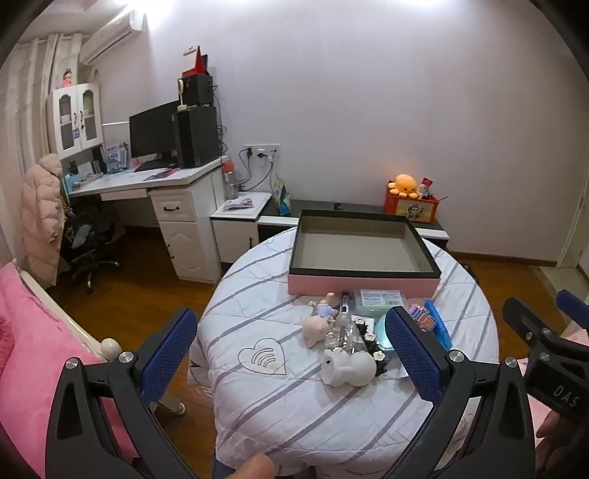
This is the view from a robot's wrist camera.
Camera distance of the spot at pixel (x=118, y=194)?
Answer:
about 114.6 centimetres
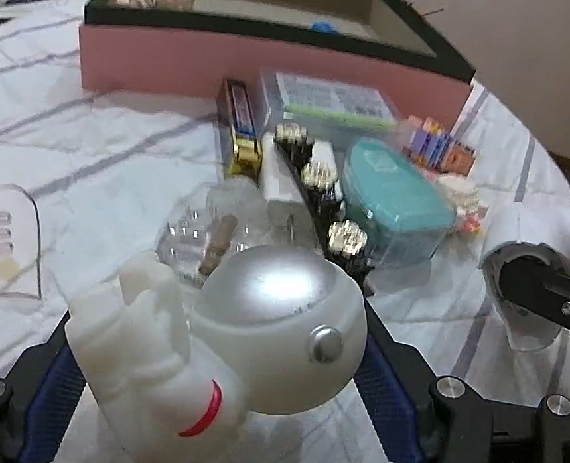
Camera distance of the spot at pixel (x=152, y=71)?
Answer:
about 23.1 centimetres
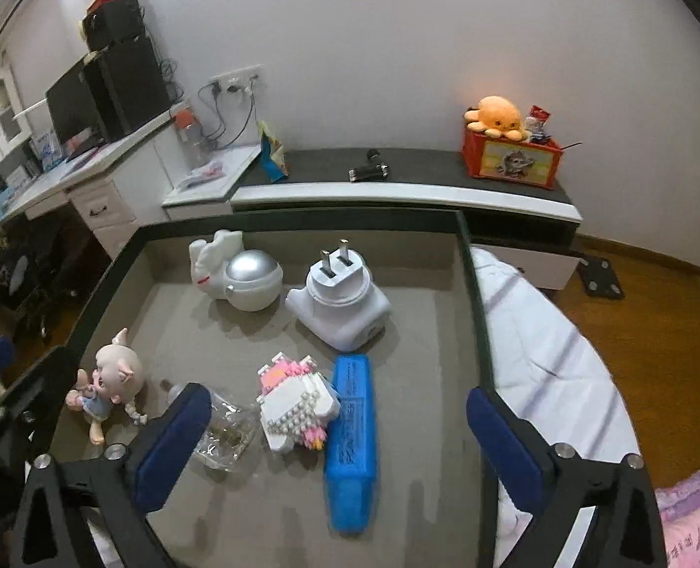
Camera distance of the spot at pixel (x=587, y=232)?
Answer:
about 116.1 centimetres
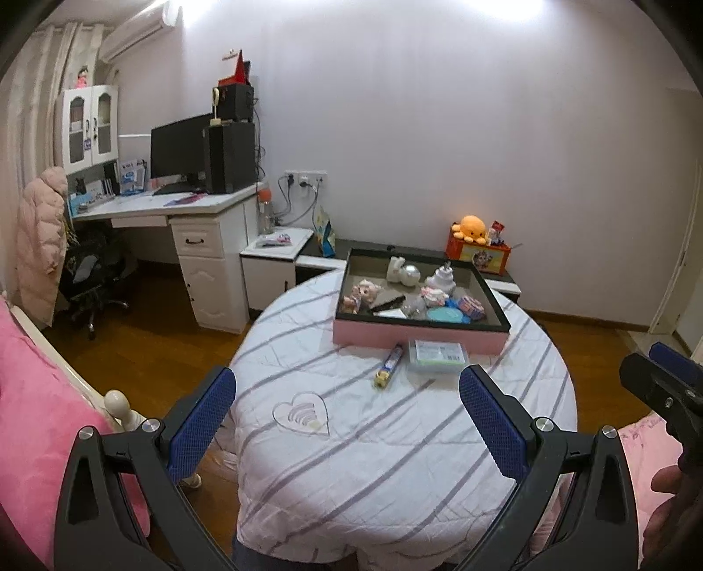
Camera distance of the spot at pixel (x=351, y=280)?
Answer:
about 56.6 centimetres
